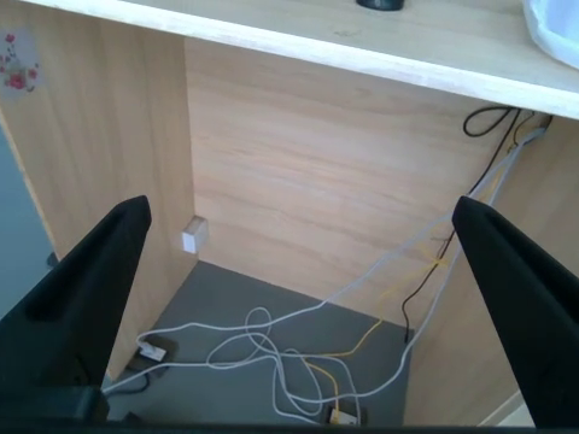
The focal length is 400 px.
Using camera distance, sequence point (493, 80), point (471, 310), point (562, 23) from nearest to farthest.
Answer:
point (493, 80) → point (562, 23) → point (471, 310)

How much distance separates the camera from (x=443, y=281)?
105.9 cm

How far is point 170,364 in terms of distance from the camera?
3.602 ft

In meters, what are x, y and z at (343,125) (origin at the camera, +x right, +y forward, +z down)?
(0.119, 0.890, -0.202)

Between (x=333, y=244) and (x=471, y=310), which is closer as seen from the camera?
(x=471, y=310)

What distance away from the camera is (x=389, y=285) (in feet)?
3.80

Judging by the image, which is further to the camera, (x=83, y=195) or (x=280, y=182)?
(x=280, y=182)

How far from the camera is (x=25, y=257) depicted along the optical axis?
1.34 meters

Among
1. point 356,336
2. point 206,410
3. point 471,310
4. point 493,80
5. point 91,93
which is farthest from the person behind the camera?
point 356,336

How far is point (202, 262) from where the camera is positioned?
1341mm

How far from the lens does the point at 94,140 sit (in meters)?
0.69

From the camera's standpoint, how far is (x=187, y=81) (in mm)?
932

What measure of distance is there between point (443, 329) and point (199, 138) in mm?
759

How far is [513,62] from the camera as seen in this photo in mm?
321

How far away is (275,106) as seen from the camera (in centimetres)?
90.7

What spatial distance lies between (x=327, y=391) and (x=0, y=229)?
1.27 metres

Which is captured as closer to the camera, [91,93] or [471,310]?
[91,93]

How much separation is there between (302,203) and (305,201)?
0.035 feet

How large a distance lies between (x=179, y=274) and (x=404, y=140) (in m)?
0.77

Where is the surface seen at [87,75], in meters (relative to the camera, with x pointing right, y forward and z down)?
(-0.327, 0.638, -0.230)

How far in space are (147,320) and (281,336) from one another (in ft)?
1.28

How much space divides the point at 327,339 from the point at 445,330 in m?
0.36

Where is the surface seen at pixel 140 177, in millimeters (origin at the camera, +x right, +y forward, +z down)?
(-327, 870, -87)
